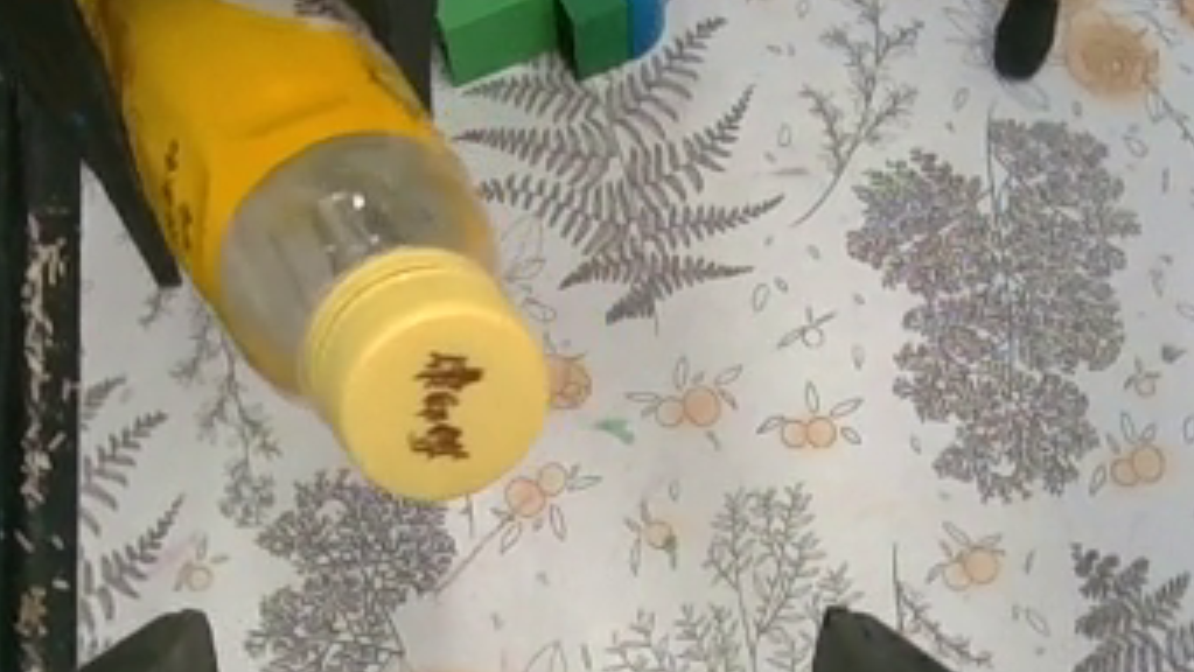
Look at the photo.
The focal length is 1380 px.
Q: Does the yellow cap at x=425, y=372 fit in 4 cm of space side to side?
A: Yep.
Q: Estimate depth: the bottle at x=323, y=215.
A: 19.8 cm.
